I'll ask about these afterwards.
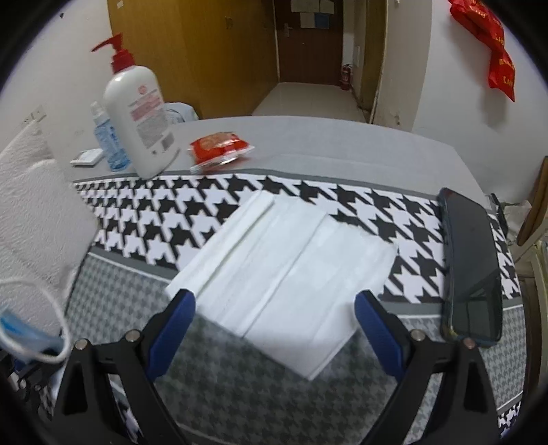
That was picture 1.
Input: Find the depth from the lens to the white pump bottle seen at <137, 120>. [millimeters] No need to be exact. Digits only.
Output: 171
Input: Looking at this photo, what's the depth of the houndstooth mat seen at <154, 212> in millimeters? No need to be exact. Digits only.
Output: 194
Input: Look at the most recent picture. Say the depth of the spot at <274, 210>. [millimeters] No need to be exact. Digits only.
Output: 174
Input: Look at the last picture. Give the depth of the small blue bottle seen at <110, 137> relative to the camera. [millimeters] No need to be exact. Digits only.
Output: 224
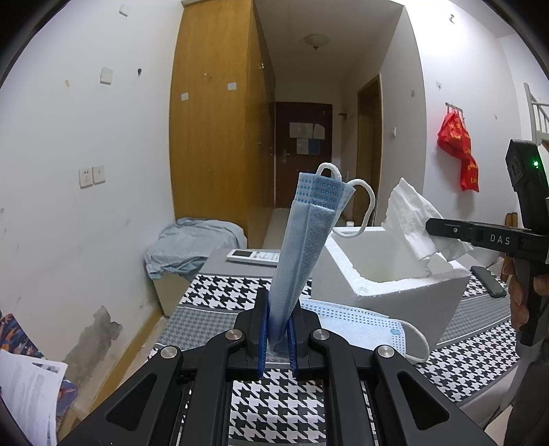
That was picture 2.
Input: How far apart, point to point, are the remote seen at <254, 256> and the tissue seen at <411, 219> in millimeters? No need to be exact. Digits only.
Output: 407
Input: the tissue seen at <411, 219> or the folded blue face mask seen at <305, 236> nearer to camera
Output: folded blue face mask
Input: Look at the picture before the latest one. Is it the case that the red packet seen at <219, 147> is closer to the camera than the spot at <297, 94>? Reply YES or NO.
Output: YES
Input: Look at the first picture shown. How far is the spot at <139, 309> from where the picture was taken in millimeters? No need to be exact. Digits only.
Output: 133
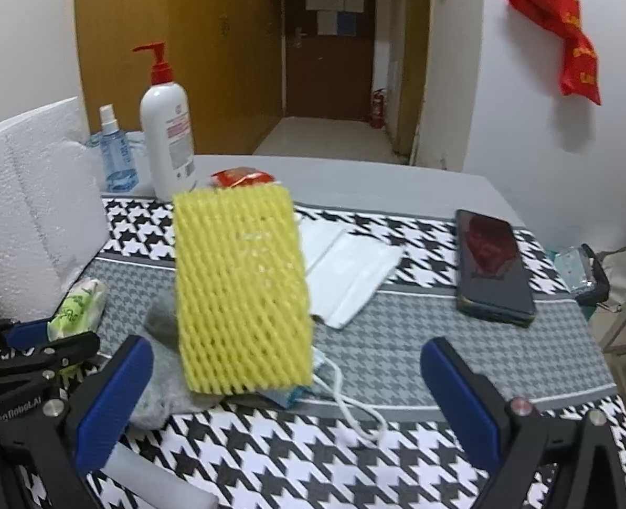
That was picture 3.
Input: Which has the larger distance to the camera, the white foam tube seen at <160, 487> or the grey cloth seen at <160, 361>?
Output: grey cloth
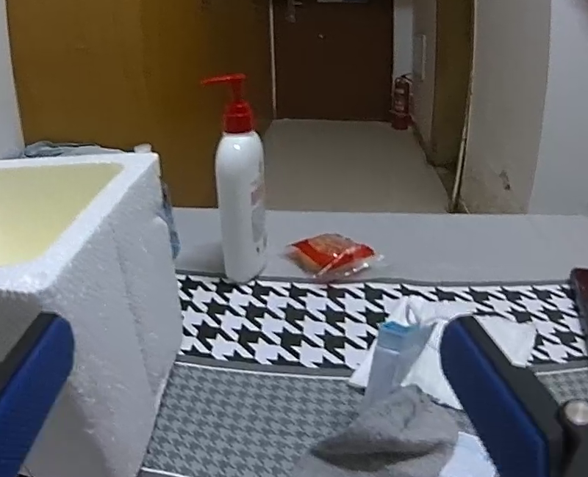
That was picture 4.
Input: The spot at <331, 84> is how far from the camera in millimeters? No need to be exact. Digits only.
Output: 3738
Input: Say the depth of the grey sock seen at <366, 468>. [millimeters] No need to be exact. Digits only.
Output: 250
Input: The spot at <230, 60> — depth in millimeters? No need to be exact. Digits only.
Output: 2390
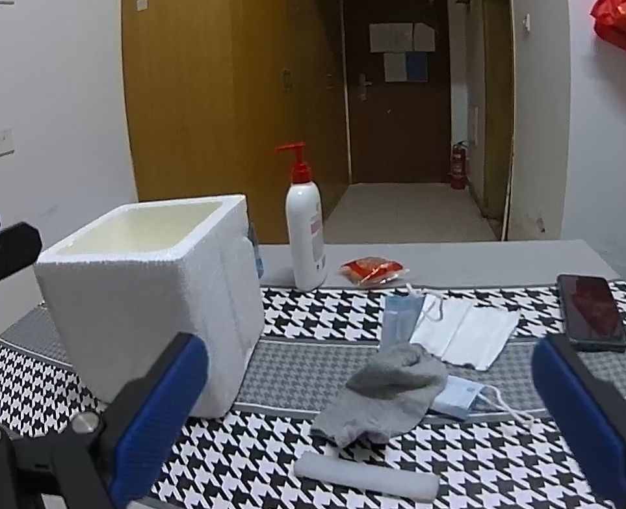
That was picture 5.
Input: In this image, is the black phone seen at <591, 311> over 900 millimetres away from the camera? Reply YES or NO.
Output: NO
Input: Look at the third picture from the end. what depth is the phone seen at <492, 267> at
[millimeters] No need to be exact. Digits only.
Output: 270
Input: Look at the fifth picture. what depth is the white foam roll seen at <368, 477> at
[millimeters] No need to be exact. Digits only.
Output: 258
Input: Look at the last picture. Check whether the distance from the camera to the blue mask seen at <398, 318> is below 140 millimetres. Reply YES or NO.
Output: NO
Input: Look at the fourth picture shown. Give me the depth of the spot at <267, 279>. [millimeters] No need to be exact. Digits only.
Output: 452
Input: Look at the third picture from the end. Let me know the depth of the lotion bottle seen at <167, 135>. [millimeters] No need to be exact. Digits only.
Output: 323
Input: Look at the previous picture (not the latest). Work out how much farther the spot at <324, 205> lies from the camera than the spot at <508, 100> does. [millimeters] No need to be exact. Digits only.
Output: 931
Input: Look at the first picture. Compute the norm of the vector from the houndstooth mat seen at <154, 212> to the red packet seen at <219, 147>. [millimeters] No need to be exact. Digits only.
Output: 98
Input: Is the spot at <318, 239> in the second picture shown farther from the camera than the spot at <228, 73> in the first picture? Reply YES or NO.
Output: NO
